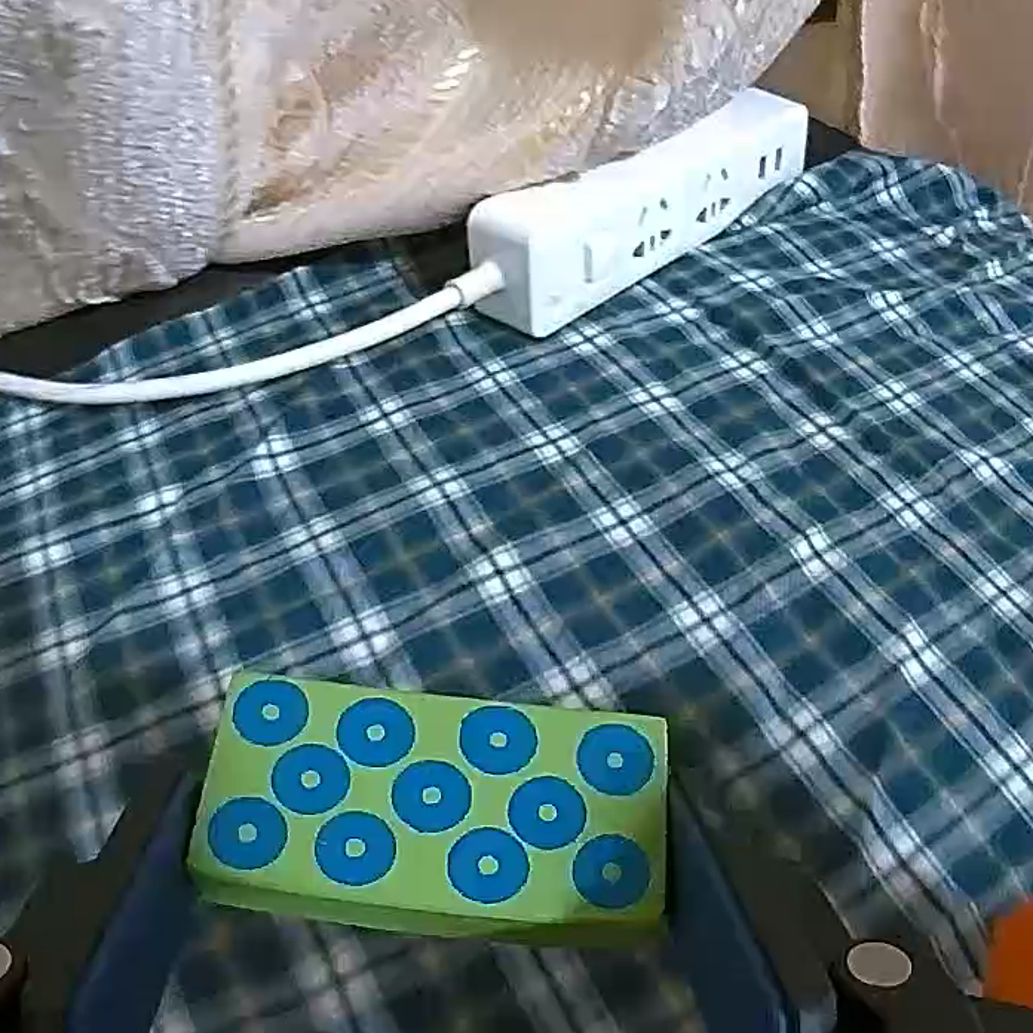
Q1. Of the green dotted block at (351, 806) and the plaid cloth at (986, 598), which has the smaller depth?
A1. The green dotted block.

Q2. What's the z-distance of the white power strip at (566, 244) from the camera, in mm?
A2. ~293 millimetres.

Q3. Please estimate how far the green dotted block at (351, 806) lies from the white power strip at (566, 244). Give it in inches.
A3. ~9.2 inches.

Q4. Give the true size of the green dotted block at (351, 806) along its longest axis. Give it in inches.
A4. ~2.3 inches.

